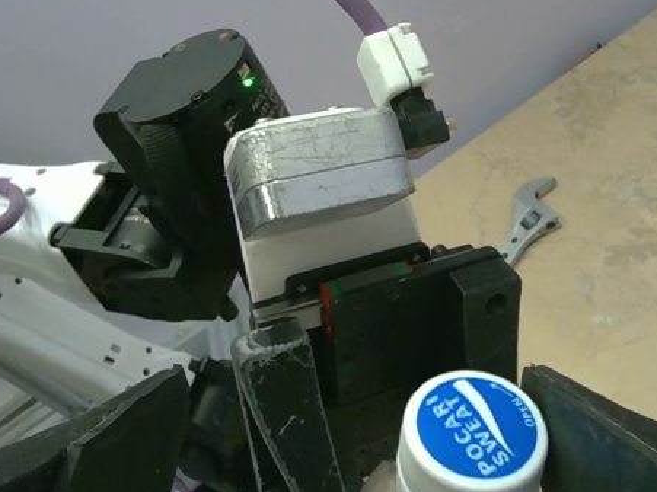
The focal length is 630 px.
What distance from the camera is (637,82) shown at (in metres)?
0.688

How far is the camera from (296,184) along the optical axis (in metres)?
0.153

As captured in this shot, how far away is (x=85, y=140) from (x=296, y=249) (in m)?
0.586

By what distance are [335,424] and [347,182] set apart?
10.2 cm

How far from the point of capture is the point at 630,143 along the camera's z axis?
638 mm

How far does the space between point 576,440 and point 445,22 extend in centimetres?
69.4

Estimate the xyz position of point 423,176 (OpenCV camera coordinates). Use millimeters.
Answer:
(120, -88, 793)

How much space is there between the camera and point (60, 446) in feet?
0.304

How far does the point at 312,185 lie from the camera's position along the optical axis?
0.154 metres

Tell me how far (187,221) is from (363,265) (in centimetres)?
9.4

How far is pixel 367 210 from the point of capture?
0.168m

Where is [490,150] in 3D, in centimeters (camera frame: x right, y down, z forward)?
(19.7, -11.6, 75.7)

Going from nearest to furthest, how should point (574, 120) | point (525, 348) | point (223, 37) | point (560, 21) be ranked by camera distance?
point (223, 37) → point (525, 348) → point (574, 120) → point (560, 21)

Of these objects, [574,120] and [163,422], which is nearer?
[163,422]

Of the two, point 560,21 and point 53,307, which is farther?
point 560,21

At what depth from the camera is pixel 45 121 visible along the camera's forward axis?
0.687 metres

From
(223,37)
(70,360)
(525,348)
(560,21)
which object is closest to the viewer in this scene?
(223,37)

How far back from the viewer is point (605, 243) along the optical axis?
0.577 meters

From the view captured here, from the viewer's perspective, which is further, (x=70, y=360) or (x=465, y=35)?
(x=465, y=35)

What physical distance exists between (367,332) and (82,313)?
14.22 inches

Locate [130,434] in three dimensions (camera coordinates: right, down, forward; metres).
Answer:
(-0.033, 0.032, 0.109)

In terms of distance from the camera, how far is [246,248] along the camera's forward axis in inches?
7.44

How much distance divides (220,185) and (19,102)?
52.4 centimetres
